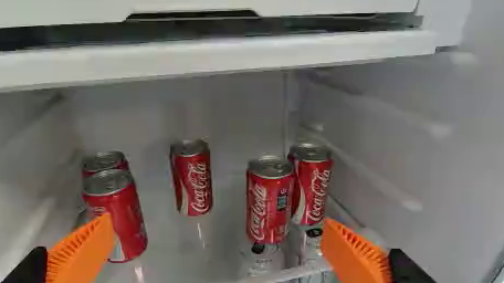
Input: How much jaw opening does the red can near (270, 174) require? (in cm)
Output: Something like 5.0 cm.
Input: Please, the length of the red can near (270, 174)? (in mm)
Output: I'd say 109 mm.
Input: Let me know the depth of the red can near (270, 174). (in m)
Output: Approximately 0.299 m.
